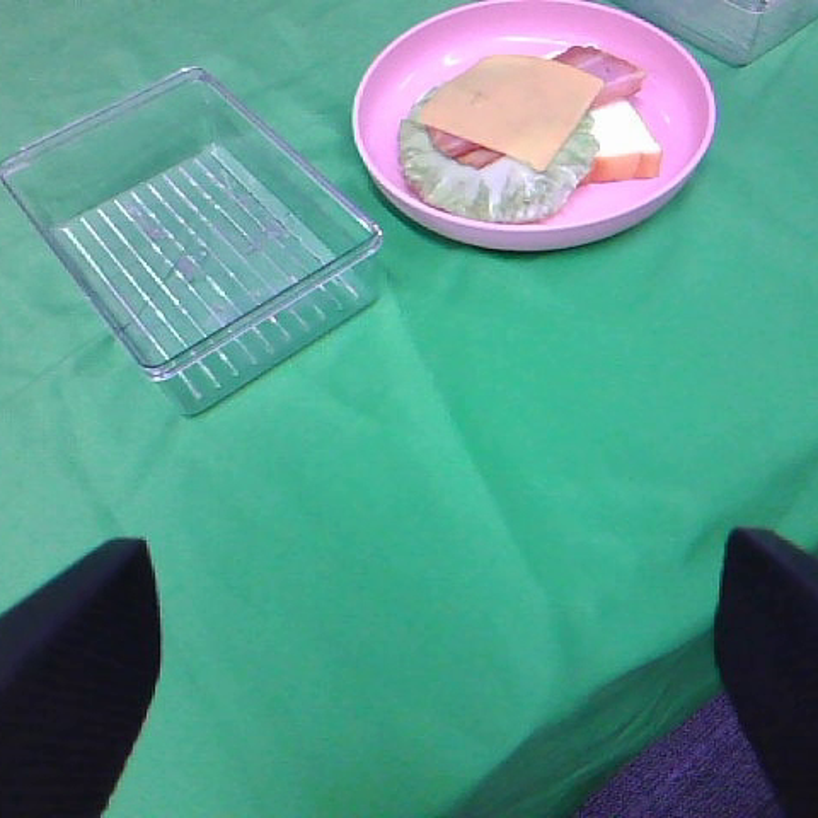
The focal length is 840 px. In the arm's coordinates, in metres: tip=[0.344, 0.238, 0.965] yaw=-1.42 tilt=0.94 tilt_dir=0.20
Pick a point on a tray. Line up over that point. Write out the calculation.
Tray: pixel (191, 239)
Spot straight below the gripper: (462, 797)
Offset right in the picture ≈ -0.152 m
Offset up in the picture ≈ 0.290 m
Picture right, in the arm's axes = (cos(yaw), sin(yaw)) = (cos(-1.42), sin(-1.42)) = (0.150, -0.989)
Picture up, in the arm's axes = (-sin(yaw), cos(yaw)) = (0.989, 0.150)
Move = offset right × picture right + offset up × picture up = -0.152 × (0.150, -0.989) + 0.290 × (0.989, 0.150) = (0.264, 0.194) m
Goal = tip + move = (0.344, 0.238) + (0.264, 0.194) = (0.608, 0.432) m
Length of the move = √(0.264² + 0.194²) = 0.328 m
Lined up before moving (within 0.02 m)? 0.328 ≥ 0.02, so no
